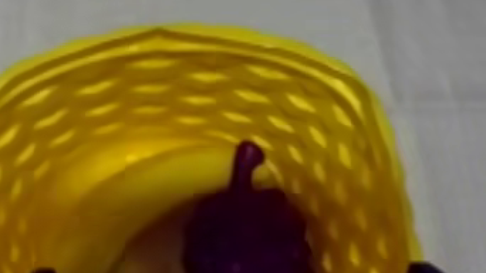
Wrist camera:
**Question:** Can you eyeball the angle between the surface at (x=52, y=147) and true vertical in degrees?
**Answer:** around 21°

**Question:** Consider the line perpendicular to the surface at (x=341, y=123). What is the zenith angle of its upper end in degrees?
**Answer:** around 76°

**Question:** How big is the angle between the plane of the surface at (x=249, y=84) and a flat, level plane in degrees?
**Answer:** around 84°

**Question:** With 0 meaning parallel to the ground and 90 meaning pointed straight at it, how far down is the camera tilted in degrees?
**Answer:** around 69°

